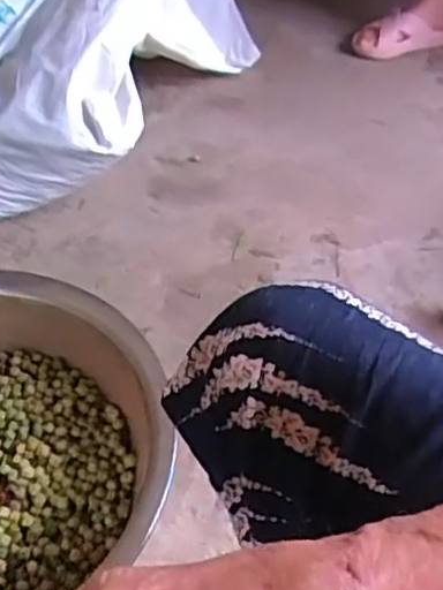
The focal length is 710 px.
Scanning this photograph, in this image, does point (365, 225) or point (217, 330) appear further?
point (365, 225)

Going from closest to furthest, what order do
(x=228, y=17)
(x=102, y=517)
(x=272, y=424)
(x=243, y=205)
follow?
1. (x=272, y=424)
2. (x=102, y=517)
3. (x=243, y=205)
4. (x=228, y=17)

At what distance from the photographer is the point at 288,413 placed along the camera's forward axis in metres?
0.408

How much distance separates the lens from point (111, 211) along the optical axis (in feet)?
3.600

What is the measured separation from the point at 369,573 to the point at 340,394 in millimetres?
183

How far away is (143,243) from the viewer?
1.069 metres

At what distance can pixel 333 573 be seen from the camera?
8.47 inches

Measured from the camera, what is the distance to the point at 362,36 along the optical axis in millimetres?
1425

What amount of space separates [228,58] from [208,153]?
25.3 centimetres

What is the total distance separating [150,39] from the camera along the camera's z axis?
4.021 feet

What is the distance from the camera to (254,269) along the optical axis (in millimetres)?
1034

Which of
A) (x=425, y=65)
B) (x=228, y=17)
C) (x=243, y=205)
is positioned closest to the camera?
(x=243, y=205)

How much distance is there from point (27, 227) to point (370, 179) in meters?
0.576

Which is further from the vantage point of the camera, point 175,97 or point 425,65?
point 425,65

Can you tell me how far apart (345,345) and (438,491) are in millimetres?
91

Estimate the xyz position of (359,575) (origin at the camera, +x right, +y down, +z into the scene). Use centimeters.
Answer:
(4.2, 8.5, 21.7)

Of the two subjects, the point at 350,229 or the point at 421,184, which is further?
the point at 421,184

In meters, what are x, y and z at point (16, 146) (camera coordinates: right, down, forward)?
(-0.288, -0.209, 0.995)

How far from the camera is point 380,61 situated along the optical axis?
1.462m

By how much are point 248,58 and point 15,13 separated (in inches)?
17.78

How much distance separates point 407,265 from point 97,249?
45.6 cm

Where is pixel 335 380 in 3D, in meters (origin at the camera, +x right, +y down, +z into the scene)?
(0.063, 0.048, 0.400)

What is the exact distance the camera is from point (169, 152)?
121.3 cm
